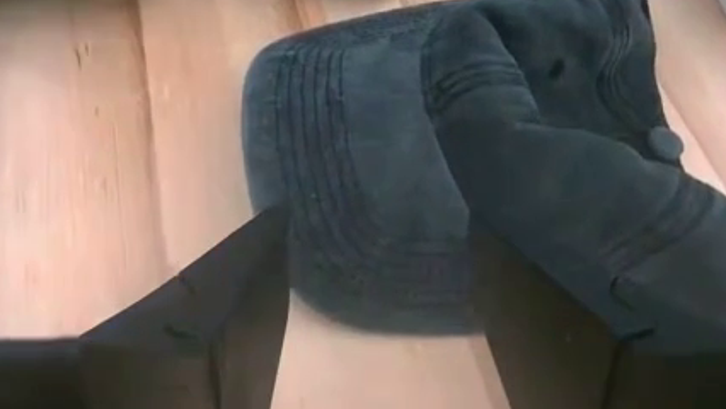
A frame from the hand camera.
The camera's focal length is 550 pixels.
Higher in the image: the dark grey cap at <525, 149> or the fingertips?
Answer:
the dark grey cap at <525, 149>
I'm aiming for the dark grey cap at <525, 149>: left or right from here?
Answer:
right
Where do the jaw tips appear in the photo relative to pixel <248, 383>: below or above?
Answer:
above
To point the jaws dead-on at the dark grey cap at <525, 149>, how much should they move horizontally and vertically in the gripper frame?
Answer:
right: 6.1 cm / down: 2.2 cm
